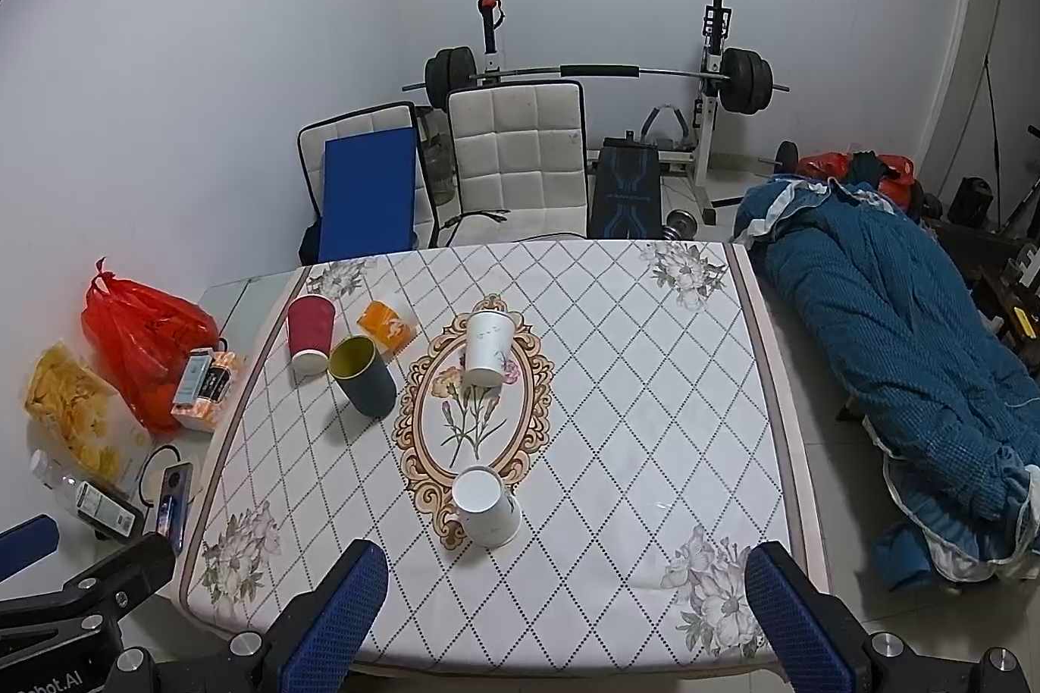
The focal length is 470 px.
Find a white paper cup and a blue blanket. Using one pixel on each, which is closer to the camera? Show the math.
White paper cup: pixel (490, 329), depth ≈ 61.1 cm
Blue blanket: pixel (966, 431), depth ≈ 82.4 cm
Comparison: 61.1 < 82.4
Answer: white paper cup
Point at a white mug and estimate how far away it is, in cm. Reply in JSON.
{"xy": [490, 514], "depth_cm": 45.9}
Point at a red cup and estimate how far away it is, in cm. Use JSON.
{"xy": [308, 315], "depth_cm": 64.2}
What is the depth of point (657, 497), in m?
0.540
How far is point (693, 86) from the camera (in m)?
1.821
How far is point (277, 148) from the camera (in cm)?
101.4
